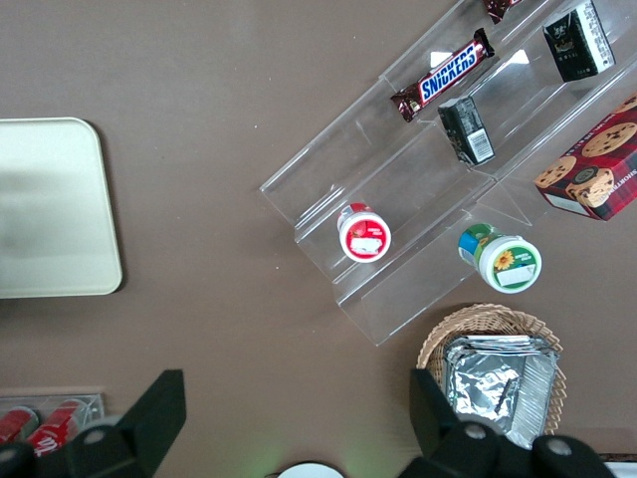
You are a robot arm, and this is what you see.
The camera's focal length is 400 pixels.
**Of the spot at pixel (130, 393) and the spot at pixel (485, 243), is the latter farther from the camera?**
no

**Depth to the spot at pixel (322, 422), please. (Unit: cm)**
66.3 centimeters

**What's the range from the camera to the spot at pixel (269, 71) (cm)?**
51.7 centimeters

**Quick one: depth of the spot at pixel (351, 30) (cm)?**
50.9 centimeters

**Find the distance between the spot at pixel (414, 357) and the camera. (Unit: cm)**
64.7 centimeters

**depth of the spot at pixel (380, 306)
(Unit: cm)**
55.1 centimeters

**Could you work out the distance between the spot at pixel (485, 243) and the spot at pixel (351, 30) (cm)?**
32.5 centimeters

